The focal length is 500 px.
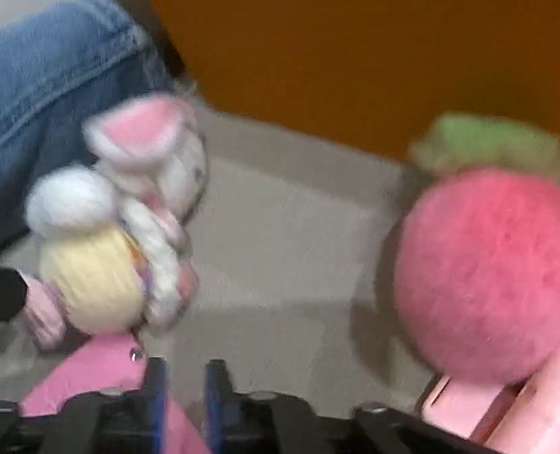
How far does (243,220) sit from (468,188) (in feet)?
0.440

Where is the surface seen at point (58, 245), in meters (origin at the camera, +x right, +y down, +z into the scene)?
(-0.097, 0.008, 0.208)

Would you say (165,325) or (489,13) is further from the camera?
(165,325)

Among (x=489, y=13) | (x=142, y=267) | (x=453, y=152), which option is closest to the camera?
(x=489, y=13)

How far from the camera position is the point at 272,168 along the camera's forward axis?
0.934 feet

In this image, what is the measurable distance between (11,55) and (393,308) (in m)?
0.250

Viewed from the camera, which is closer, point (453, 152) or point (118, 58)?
point (453, 152)

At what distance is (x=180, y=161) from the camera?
0.818 ft

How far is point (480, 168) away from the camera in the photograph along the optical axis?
0.179 meters

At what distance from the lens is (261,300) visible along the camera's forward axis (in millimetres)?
247

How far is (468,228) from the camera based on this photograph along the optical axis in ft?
0.538

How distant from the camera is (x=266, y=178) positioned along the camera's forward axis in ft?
0.926

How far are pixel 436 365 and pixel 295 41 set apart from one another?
6.07 inches

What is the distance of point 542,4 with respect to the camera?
0.137 metres

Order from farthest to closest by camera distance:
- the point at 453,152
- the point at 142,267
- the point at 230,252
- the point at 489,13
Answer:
the point at 230,252 > the point at 142,267 > the point at 453,152 > the point at 489,13

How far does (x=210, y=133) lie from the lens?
310 millimetres

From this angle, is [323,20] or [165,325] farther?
[165,325]

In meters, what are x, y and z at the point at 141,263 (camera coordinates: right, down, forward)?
(-0.063, 0.017, 0.222)

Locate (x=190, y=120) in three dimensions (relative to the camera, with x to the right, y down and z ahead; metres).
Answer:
(-0.047, -0.057, 0.264)

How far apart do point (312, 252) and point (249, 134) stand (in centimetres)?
9.0

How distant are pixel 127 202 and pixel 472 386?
17.3 cm

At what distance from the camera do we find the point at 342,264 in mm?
246

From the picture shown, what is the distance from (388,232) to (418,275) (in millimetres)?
69
